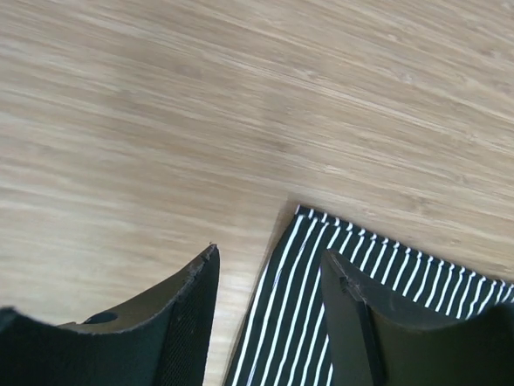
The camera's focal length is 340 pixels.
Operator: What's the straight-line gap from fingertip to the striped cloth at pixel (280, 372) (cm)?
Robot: approx. 12.8cm
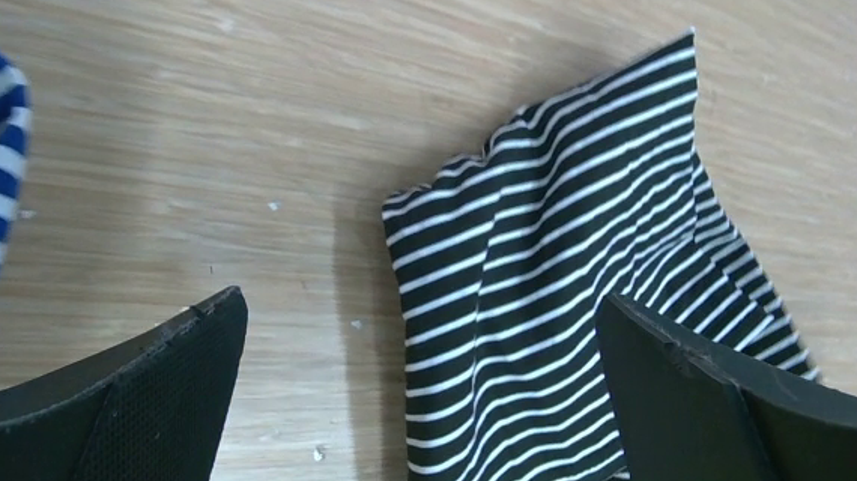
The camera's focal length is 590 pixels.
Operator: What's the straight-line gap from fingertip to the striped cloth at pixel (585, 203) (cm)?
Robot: approx. 11.8cm
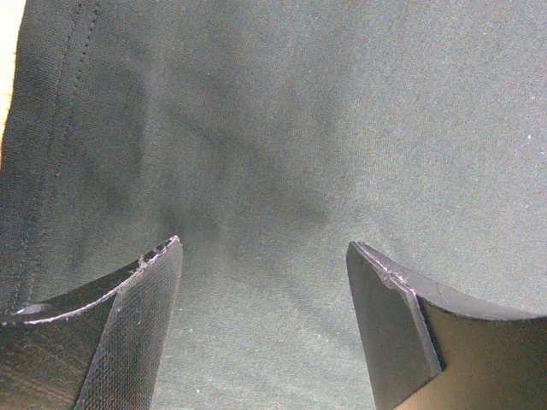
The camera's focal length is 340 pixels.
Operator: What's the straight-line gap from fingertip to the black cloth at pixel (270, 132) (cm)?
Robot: approx. 5.1cm
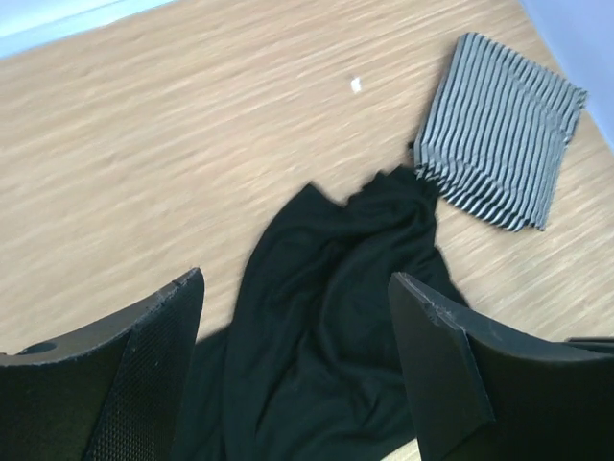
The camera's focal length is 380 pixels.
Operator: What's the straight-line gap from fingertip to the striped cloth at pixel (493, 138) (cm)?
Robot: approx. 41.9cm
